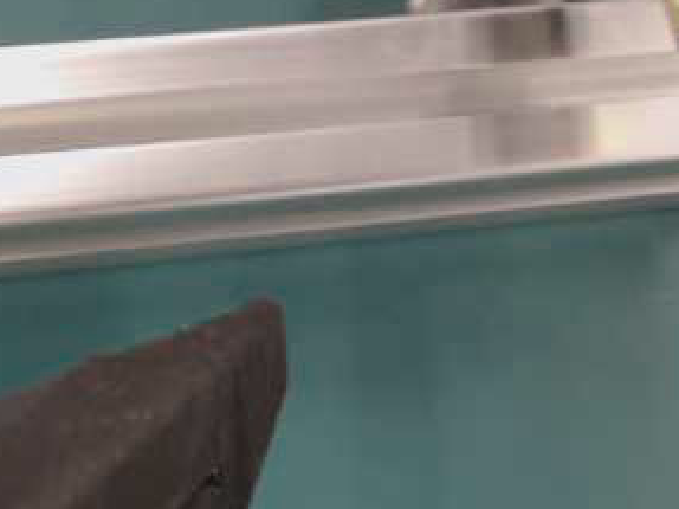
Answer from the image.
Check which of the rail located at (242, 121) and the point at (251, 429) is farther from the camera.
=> The rail located at (242, 121).
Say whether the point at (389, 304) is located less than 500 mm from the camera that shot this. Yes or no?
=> yes
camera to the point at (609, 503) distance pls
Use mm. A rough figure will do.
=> Depth: 254 mm.
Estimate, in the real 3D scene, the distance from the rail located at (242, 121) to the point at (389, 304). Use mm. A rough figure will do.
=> 42 mm
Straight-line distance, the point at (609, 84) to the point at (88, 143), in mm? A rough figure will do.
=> Close to 85 mm.
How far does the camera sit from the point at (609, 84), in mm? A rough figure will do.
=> Its depth is about 248 mm.
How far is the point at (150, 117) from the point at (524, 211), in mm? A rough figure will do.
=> 65 mm
